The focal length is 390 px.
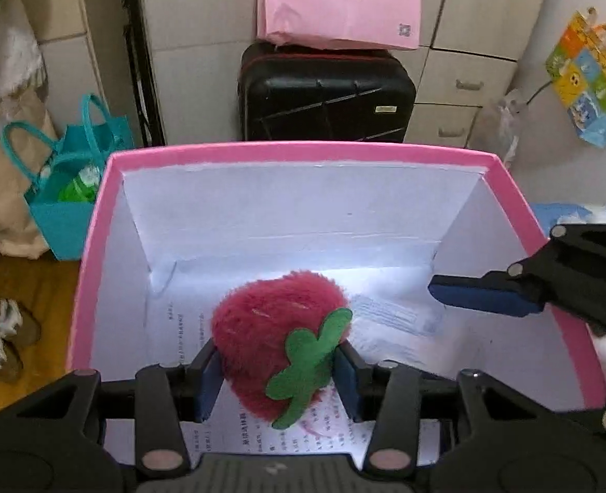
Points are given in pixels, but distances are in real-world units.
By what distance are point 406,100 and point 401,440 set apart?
0.791 meters

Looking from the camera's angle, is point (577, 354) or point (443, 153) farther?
point (443, 153)

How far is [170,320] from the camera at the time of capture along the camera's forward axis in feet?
0.760

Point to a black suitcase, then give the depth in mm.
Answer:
[326,91], 705 mm

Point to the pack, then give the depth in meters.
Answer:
(393, 318), 0.246 meters

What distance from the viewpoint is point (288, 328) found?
0.142 meters

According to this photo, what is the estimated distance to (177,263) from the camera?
237 mm

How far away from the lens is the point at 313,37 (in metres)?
0.673

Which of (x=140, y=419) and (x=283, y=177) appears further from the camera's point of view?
(x=283, y=177)

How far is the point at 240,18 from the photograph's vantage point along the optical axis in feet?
2.442

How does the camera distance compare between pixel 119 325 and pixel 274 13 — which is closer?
pixel 119 325

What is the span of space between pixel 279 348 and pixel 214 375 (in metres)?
0.027

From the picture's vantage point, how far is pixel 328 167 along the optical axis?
0.191 meters

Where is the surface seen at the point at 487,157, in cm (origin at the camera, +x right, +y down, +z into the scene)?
(10.5, -5.0, 19.9)

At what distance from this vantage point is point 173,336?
226 mm

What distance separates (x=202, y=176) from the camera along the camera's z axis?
0.184 metres

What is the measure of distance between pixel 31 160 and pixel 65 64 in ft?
0.976

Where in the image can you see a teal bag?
(61, 195)

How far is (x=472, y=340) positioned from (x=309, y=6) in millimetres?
661

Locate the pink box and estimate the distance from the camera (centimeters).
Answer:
[299, 147], 18.2 centimeters

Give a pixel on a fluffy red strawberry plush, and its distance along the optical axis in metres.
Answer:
(269, 331), 0.141 metres

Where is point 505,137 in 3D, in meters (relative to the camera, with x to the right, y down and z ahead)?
(0.625, -0.335, 1.048)
